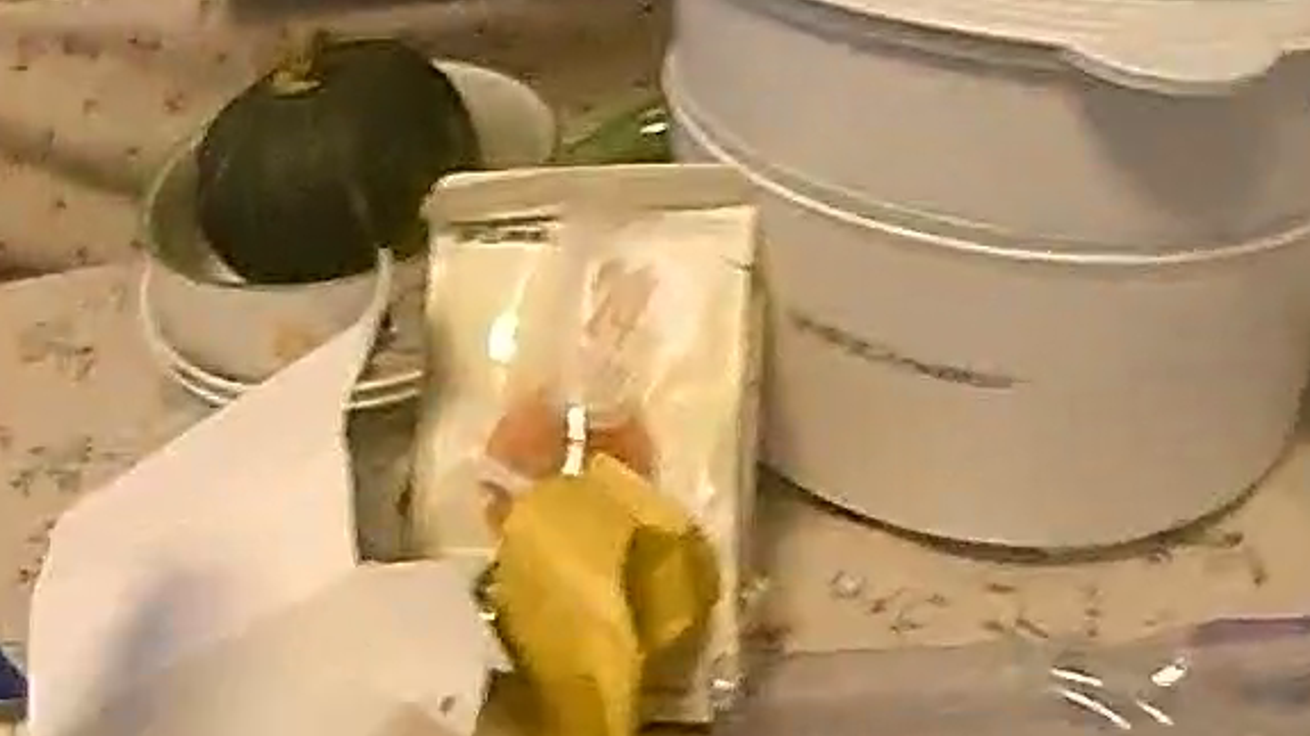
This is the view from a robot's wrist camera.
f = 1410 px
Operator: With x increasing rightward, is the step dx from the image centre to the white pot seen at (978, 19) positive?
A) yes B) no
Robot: A
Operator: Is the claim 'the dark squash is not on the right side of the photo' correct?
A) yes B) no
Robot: A
